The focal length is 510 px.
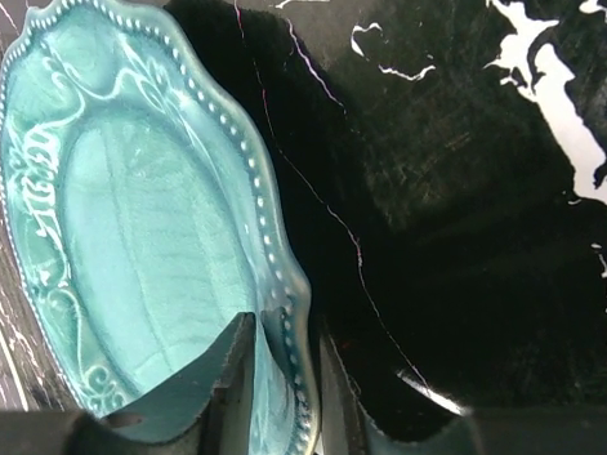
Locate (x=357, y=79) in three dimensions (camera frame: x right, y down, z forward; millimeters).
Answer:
(13, -35, 123)

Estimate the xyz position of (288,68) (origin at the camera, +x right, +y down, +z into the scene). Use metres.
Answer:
(-0.004, -0.042, 0.137)

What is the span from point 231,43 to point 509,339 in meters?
0.109

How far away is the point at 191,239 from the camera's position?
0.170 meters

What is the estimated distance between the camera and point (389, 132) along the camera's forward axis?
0.121 m

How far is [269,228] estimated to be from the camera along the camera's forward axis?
0.130 m

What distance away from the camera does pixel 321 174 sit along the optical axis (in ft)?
0.452

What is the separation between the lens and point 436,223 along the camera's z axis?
0.118 m

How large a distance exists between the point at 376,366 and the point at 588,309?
0.143ft

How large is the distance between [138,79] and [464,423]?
5.58 inches

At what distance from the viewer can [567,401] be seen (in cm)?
10.8

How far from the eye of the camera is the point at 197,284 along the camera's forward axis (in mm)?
176

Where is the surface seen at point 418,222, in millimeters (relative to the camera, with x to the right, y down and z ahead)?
(27, -1, 121)

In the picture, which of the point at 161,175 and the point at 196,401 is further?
the point at 161,175

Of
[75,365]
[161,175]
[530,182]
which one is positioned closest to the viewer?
[530,182]

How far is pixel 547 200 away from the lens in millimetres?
101

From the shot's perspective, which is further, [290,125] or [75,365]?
[75,365]

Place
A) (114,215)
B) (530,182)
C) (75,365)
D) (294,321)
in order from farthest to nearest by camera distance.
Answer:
(75,365) → (114,215) → (294,321) → (530,182)

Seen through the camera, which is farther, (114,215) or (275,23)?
(114,215)

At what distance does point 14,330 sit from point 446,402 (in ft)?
1.181

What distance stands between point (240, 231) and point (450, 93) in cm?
6.9

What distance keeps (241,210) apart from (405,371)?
6.3 cm

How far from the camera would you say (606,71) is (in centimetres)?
9.0
